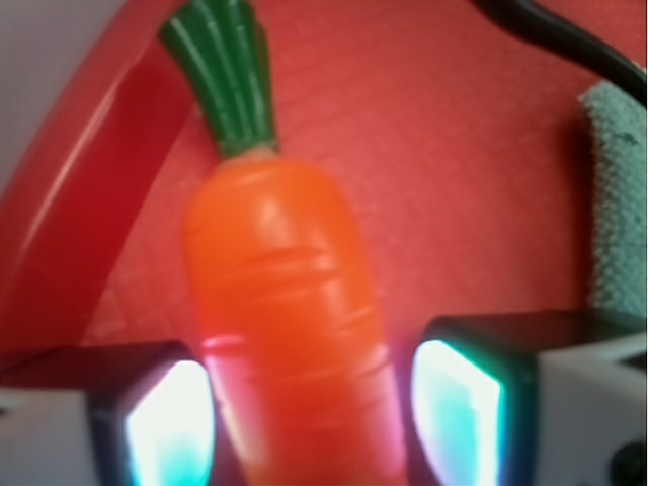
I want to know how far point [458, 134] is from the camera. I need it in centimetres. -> 9 cm from the camera.
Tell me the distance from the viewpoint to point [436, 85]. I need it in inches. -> Somewhere near 4 in.
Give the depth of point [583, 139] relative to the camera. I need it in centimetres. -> Around 9 cm.
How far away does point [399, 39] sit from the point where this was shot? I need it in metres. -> I'd say 0.10 m.
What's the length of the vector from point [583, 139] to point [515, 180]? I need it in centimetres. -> I get 3 cm.
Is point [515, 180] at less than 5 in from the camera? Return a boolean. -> True
